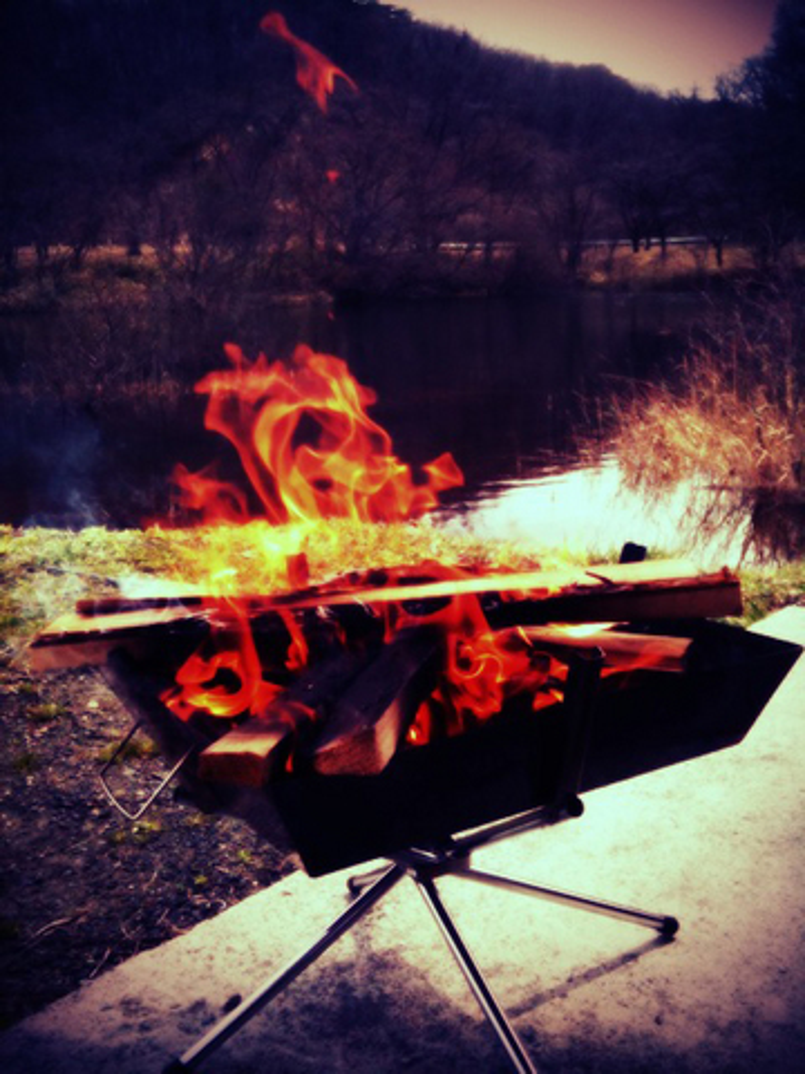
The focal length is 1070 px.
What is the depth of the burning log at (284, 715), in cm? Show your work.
Edges: (201, 778), (365, 658)
Actual size ≈ 10.2 cm
Apparent size = √((365 - 201)² + (778 - 658)²) = 203 px
Distance = focal length × actual size / apparent size = 1070 × 10.2 / 203 = 53.8 cm
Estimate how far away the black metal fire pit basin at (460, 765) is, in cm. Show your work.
Edges: (112, 686), (799, 651)
Actual size ≈ 38.8 cm
Apparent size = √((799 - 112)² + (686 - 651)²) = 688 px
Distance = focal length × actual size / apparent size = 1070 × 38.8 / 688 = 60.3 cm
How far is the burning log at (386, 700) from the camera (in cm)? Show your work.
Edges: (428, 626), (338, 776)
Actual size ≈ 9.0 cm
Apparent size = √((428 - 338)² + (776 - 626)²) = 175 px
Distance = focal length × actual size / apparent size = 1070 × 9.0 / 175 = 55.0 cm
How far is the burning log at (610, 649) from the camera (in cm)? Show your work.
Edges: (521, 636), (686, 659)
Actual size ≈ 9.3 cm
Apparent size = √((686 - 521)² + (659 - 636)²) = 167 px
Distance = focal length × actual size / apparent size = 1070 × 9.3 / 167 = 59.6 cm
